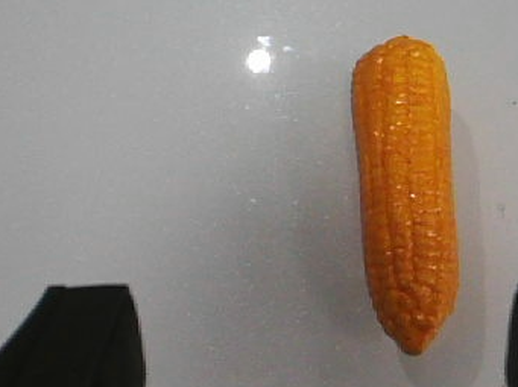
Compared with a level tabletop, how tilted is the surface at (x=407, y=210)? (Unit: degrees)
5 degrees.
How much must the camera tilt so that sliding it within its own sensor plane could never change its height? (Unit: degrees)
24 degrees.
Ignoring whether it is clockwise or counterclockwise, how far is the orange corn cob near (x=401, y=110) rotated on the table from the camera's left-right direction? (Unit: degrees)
87 degrees.
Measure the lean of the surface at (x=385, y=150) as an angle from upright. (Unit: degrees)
70 degrees.
